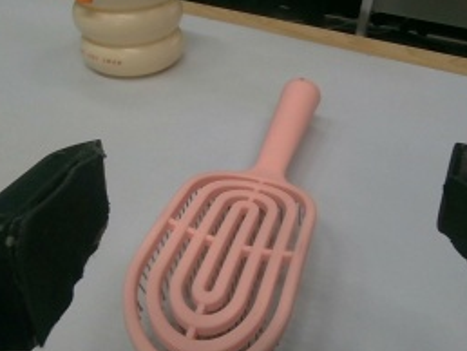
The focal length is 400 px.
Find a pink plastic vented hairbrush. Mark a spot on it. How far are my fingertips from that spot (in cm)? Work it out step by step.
Where the fingertips would meet: pixel (264, 163), depth ~ 11.2 cm
Pink plastic vented hairbrush: pixel (216, 268), depth ~ 17.4 cm
Ahead = object depth - fingertip depth = 17.4 - 11.2 = 6.2 cm
Right of the fingertips ~ -1.6 cm
Down from the fingertips ~ 5.0 cm
Distance = sqrt(ahead**2 + right**2 + down**2) = sqrt(6.2**2 + (-1.6)**2 + 5.0**2) = 8.1 cm
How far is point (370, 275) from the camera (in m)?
0.211
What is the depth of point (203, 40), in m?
0.452
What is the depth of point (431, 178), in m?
0.273
